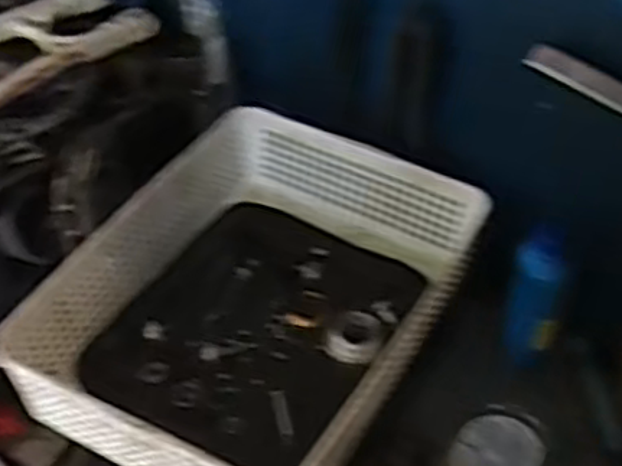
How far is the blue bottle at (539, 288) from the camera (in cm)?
71.4
